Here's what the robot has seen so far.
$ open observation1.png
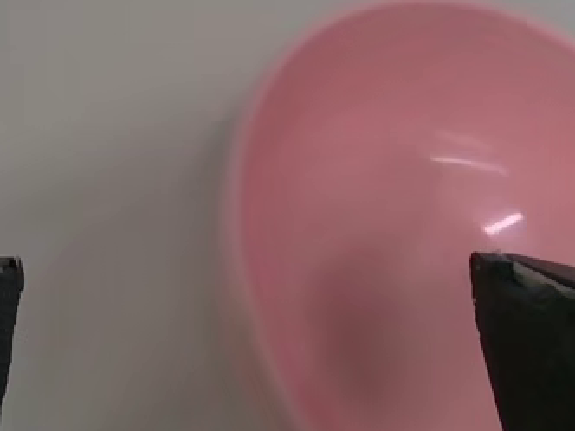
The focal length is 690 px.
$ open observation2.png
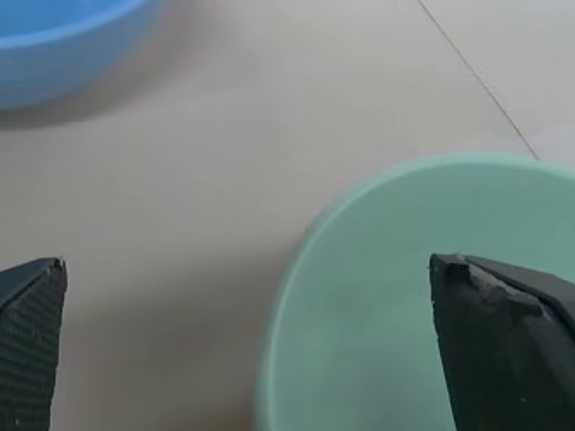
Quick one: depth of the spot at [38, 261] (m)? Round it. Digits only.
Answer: 0.10
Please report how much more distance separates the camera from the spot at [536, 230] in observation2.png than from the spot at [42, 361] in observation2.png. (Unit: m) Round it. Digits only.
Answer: 0.10
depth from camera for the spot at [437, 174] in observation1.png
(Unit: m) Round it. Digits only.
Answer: 0.22
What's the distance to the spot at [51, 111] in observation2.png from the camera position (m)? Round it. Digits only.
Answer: 0.21
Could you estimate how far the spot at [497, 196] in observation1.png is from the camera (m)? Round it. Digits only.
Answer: 0.22
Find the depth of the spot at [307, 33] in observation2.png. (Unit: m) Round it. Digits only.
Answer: 0.27
